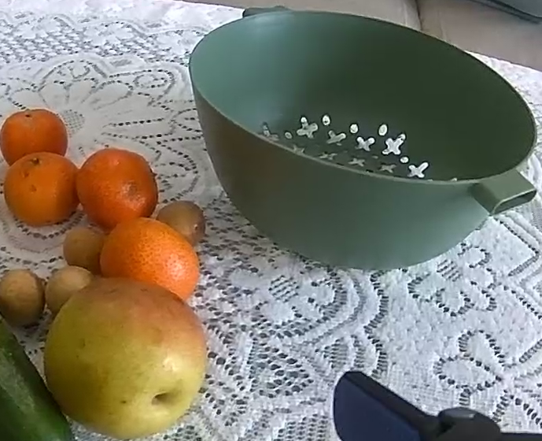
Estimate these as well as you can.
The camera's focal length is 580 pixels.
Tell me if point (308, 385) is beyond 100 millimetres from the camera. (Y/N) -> Y
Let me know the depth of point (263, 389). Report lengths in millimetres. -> about 253 millimetres
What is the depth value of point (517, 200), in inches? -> about 9.7 inches
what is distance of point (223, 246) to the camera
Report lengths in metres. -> about 0.320 metres
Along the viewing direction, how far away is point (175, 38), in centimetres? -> about 52.9 centimetres
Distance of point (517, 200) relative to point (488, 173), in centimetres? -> about 8.6 centimetres
